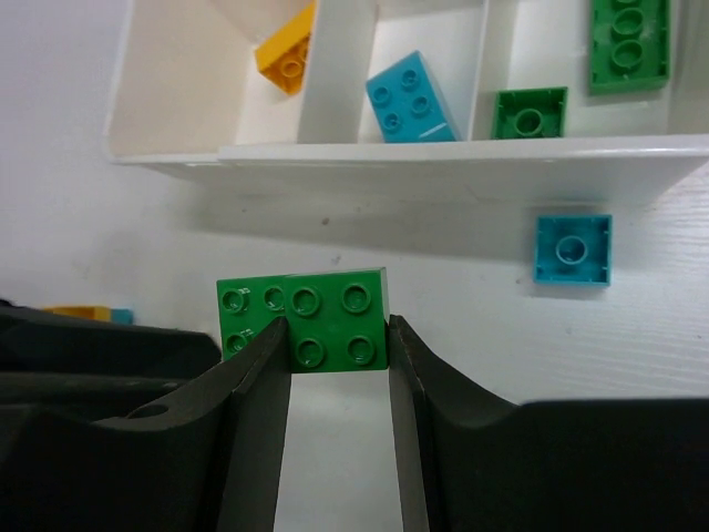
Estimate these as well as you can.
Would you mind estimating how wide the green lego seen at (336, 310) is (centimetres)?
3.1
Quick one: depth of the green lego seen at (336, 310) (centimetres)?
13.6
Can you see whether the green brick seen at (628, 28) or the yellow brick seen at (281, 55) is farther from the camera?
yellow brick
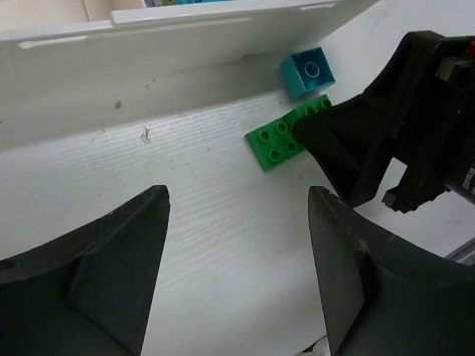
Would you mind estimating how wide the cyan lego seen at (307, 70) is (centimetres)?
3.8
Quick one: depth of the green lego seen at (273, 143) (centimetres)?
29.4
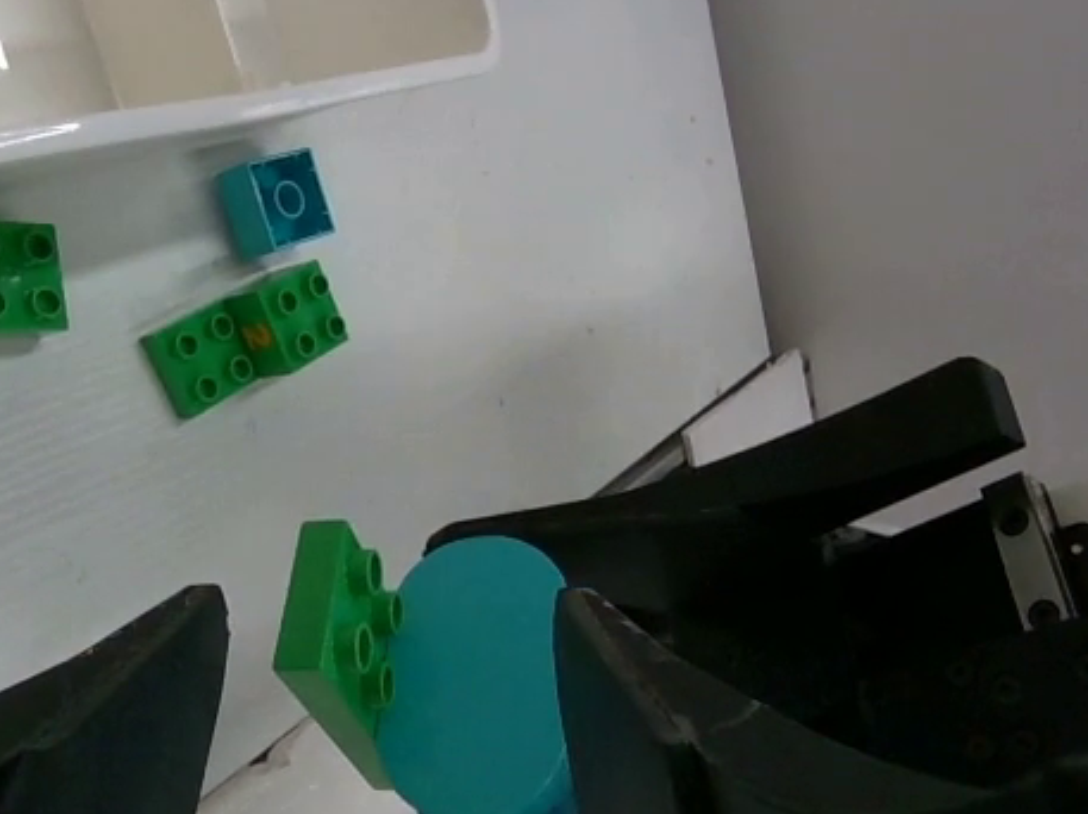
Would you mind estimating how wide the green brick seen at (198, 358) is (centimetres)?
3.2
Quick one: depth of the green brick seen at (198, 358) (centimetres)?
32.1
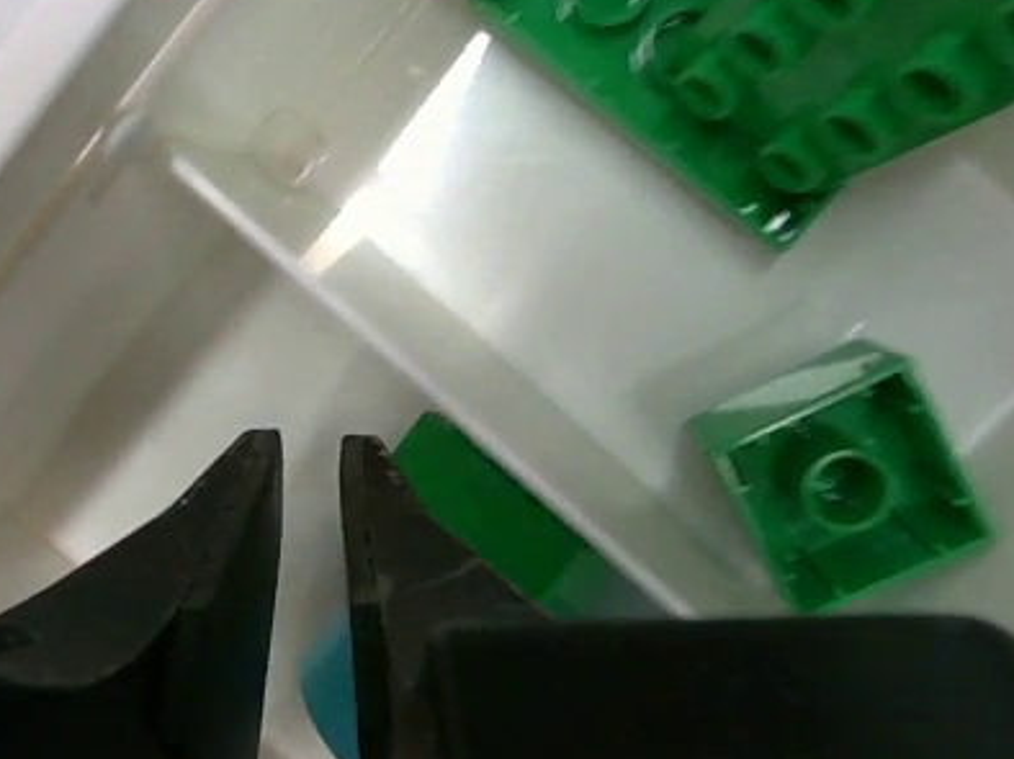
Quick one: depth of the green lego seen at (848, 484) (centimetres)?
14.9
